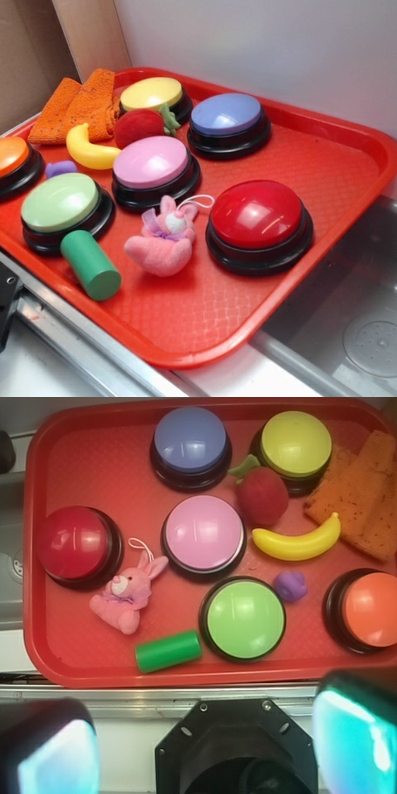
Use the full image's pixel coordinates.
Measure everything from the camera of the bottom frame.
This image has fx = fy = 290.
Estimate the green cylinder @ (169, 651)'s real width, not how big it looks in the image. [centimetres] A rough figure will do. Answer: about 3cm
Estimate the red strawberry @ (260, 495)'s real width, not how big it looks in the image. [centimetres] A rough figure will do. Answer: about 5cm
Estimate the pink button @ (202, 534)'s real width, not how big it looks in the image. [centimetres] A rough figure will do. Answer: about 8cm
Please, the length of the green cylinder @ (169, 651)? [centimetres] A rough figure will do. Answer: about 6cm
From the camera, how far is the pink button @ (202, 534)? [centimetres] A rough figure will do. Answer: about 27cm
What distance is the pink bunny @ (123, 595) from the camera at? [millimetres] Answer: about 271mm
